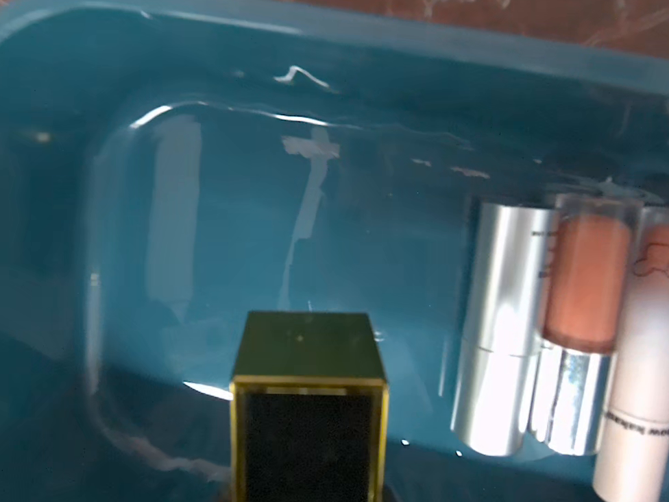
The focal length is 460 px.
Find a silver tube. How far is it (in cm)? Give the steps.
Position in the image: (515, 234)
Edge pixels: (484, 454), (519, 206)
Span in pixels = √((519 - 484)² + (454 - 206)²) = 250 px
Real span ≈ 7.4 cm
Distance = focal length · real span / span in pixels = 460 · 7.4 / 250 = 13.6 cm
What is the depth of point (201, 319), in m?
0.175
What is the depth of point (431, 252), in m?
0.160
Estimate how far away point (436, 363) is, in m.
0.167
